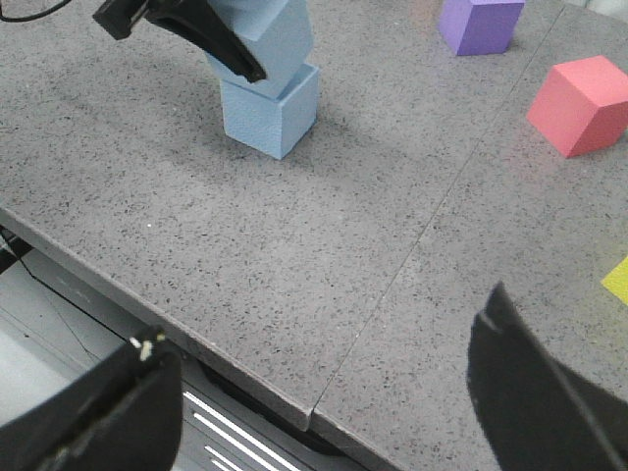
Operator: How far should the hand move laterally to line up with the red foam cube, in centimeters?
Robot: 22.8 centimetres right
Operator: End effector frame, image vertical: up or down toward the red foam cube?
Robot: up
